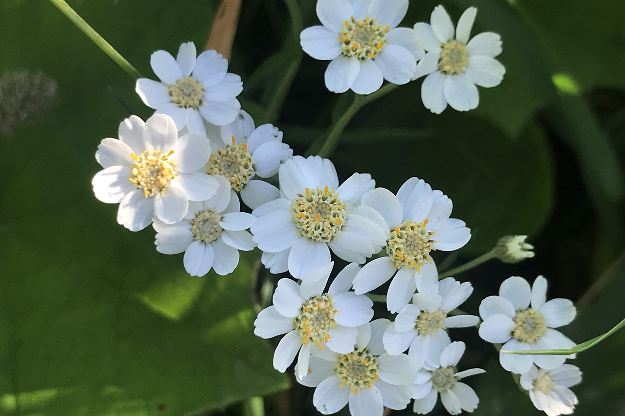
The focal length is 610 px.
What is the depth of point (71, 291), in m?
0.084
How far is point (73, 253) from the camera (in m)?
0.085
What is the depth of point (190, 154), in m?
0.068
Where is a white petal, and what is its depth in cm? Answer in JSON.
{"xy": [135, 211], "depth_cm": 6.8}
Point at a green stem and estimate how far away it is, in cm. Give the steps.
Pixel: (347, 119)
Opposite edges: (307, 154), (389, 82)
Size in the image = sqrt((389 - 307)^2 + (154 - 82)^2) = 109 px
True size: about 1.4 cm
Distance = focal length * true size / size in the image = 610 * 1.4 / 109 = 7.8 cm
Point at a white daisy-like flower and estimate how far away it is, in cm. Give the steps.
Pixel: (315, 219)
Opposite edges: (254, 237), (374, 185)
Size in the image = sqrt((374 - 254)^2 + (237 - 185)^2) = 131 px
True size: about 1.5 cm
Distance = focal length * true size / size in the image = 610 * 1.5 / 131 = 7.0 cm
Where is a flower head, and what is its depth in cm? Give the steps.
Pixel: (152, 171)
Opposite edges: (91, 183), (207, 159)
Size in the image = sqrt((207 - 91)^2 + (183 - 159)^2) = 118 px
True size: about 1.3 cm
Distance = focal length * true size / size in the image = 610 * 1.3 / 118 = 6.7 cm
